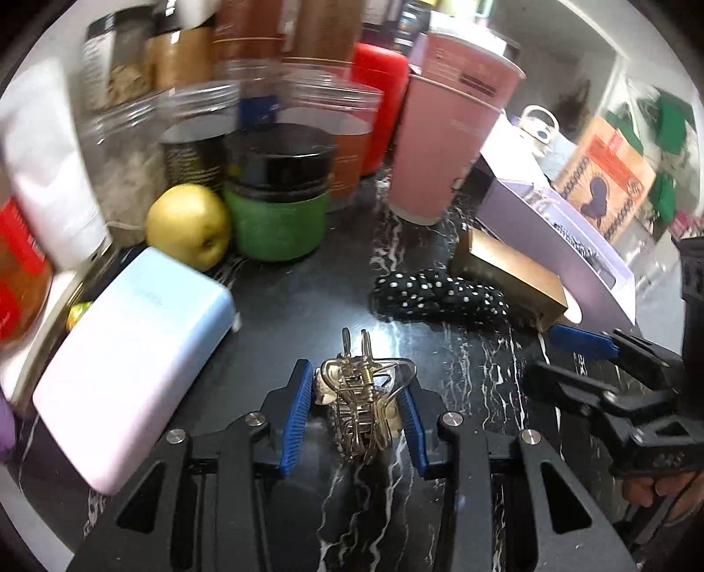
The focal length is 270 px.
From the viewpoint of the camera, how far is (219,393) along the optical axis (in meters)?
0.117

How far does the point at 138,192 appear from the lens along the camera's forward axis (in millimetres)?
140

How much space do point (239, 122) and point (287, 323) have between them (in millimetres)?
155

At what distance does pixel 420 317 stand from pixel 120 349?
0.571 ft

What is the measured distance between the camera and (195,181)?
5.74 inches

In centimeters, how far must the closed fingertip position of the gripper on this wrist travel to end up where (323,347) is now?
2.4

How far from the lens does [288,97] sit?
15.3 cm

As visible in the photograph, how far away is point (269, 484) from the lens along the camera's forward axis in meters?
0.096

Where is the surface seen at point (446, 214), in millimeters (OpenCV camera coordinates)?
(107, -94, 280)

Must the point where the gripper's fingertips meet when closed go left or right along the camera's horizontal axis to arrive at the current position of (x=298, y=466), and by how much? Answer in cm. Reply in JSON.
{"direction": "left", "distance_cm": 2.4}

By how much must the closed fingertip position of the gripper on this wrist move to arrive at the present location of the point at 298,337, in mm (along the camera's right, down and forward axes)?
(-29, -13, 17)

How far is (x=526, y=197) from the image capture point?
1.005 ft

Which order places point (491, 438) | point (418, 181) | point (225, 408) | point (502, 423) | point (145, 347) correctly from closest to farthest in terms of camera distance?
point (491, 438)
point (145, 347)
point (225, 408)
point (502, 423)
point (418, 181)

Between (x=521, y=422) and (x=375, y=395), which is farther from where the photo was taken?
(x=521, y=422)

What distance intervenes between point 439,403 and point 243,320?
0.370 ft

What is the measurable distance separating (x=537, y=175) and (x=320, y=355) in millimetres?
428

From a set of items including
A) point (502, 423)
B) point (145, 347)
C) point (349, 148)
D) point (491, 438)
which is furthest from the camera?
point (349, 148)

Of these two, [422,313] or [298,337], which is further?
[422,313]

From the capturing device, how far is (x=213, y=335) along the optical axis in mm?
118

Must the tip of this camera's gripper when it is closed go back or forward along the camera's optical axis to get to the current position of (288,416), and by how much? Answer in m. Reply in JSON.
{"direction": "back", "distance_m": 0.049}

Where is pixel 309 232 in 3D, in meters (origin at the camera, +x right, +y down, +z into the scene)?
(-0.027, -0.043, 0.170)

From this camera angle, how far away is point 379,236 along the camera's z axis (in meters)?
0.223

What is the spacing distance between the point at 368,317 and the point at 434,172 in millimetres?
135

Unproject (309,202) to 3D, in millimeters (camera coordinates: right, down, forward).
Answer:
(-24, -56, 150)

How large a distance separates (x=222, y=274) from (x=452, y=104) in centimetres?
20.3

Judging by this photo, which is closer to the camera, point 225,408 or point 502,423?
point 225,408

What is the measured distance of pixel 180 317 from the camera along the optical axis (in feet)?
0.341
